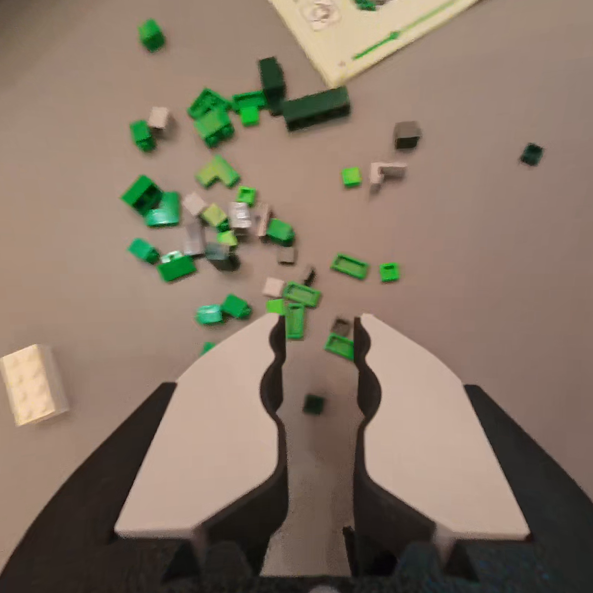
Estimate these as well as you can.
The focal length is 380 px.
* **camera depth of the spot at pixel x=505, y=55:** 8 inches
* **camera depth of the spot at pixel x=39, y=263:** 8 inches
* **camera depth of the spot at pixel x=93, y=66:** 9 inches
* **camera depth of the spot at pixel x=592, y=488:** 6 inches
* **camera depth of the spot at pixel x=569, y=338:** 6 inches
